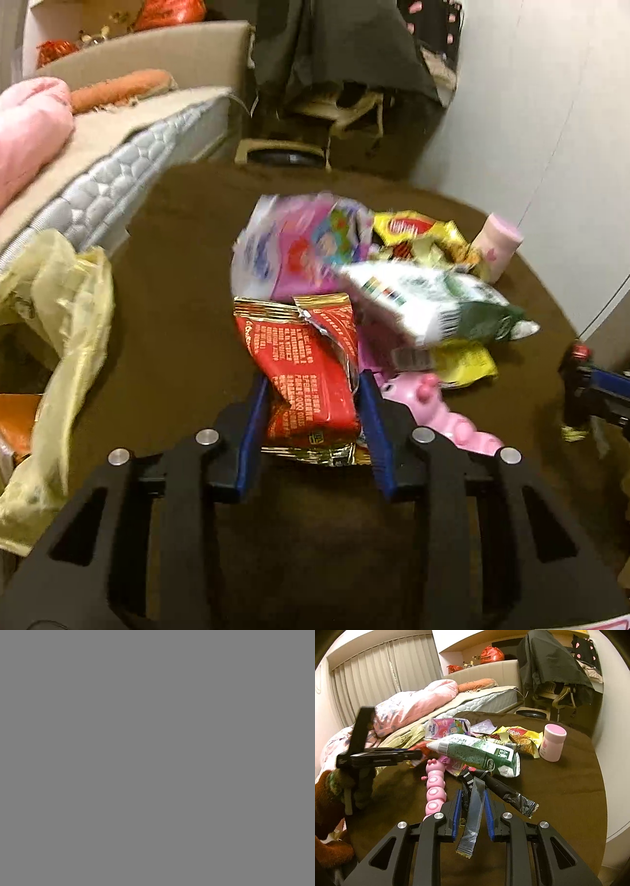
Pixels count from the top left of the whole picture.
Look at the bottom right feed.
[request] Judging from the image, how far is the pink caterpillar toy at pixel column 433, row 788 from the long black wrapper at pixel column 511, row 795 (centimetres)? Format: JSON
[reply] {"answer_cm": 12.2}
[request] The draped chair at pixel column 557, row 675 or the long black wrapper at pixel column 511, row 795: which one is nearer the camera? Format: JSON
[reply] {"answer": "long black wrapper"}
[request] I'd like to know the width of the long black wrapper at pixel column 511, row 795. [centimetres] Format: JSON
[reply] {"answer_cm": 1.5}
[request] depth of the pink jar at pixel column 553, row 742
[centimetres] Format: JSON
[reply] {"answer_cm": 19.9}
